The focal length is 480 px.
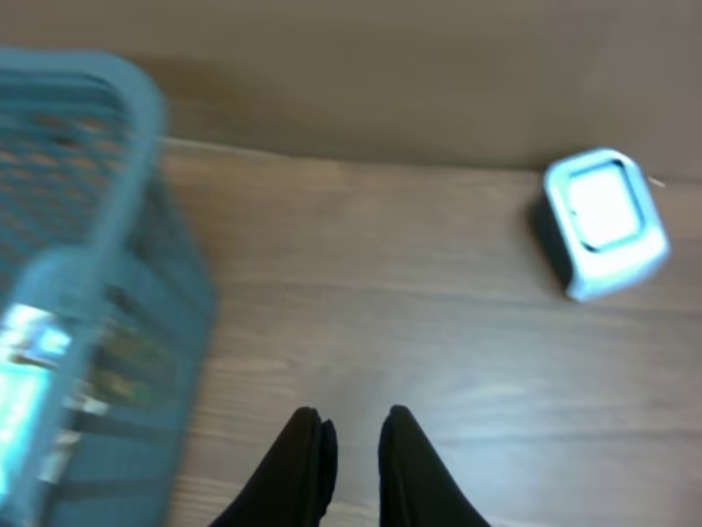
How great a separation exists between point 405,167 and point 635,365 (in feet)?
1.077

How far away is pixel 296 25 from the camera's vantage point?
1.449ft

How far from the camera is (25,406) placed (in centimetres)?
40.9

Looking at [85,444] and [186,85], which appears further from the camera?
[186,85]

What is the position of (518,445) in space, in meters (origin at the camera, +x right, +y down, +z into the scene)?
(0.159, 0.173, 0.452)

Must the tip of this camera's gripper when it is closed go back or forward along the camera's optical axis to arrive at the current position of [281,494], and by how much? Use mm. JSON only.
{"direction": "back", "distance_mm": 34}

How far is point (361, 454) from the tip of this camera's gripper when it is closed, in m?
0.391

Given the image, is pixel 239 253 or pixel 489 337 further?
pixel 239 253

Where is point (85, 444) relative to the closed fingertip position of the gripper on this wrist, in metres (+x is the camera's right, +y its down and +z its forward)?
(-0.149, 0.070, 0.172)

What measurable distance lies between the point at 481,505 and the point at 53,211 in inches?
19.38

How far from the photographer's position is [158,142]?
0.879 ft

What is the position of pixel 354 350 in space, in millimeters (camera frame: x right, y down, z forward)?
(4, 91, 499)

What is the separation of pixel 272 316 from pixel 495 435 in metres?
0.255

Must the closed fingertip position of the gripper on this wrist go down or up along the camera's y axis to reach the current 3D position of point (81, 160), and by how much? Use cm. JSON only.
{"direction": "up", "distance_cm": 11.6}

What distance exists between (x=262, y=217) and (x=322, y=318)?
0.149 meters

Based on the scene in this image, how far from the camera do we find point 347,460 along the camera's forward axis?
17.91 inches

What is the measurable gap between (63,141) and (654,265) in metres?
0.547

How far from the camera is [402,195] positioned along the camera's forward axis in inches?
22.56

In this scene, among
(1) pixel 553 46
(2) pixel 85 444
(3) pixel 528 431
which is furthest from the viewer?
(3) pixel 528 431

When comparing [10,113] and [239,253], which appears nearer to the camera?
[10,113]

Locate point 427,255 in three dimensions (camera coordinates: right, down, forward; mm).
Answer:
(86, -9, 539)

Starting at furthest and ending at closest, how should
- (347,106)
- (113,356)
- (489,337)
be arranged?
(347,106)
(489,337)
(113,356)

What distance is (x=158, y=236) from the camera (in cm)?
33.3

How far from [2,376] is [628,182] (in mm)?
619

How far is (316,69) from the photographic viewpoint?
0.486 m

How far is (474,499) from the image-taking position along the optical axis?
0.436 meters

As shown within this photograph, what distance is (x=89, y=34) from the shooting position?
0.487m
